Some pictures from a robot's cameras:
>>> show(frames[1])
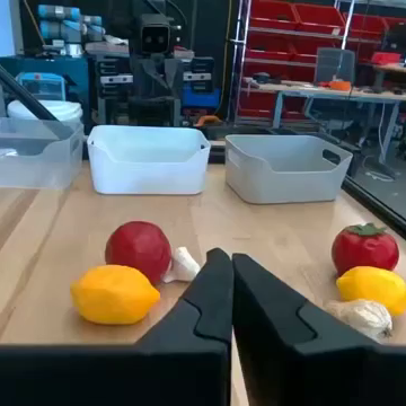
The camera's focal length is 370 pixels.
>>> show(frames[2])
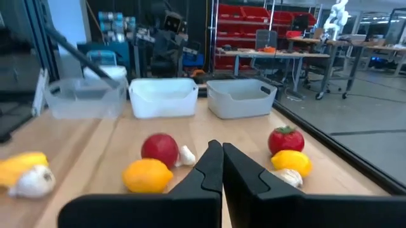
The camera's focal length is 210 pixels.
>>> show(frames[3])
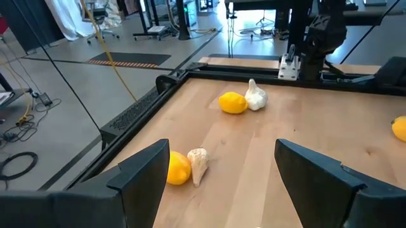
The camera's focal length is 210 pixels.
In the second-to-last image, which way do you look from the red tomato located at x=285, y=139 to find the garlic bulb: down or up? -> down
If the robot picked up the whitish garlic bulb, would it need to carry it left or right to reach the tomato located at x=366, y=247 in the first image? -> right
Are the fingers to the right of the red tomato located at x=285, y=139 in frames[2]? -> No.
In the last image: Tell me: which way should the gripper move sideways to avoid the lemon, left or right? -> left
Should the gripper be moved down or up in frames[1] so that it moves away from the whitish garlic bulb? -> up
